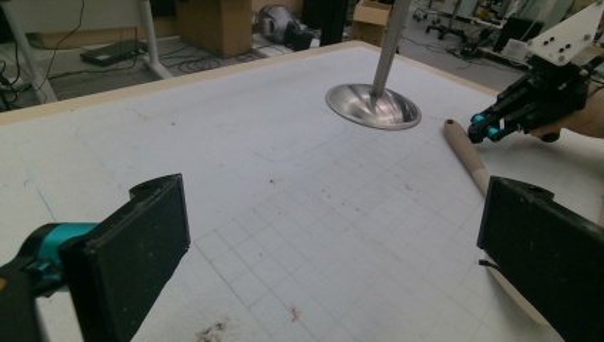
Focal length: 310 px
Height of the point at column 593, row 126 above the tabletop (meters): 0.062
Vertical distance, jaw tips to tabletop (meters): 0.132
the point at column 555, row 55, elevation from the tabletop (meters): 0.135
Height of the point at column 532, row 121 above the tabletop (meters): 0.062
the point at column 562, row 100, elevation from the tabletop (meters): 0.089
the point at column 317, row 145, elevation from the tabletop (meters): 0.000
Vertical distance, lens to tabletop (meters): 0.205
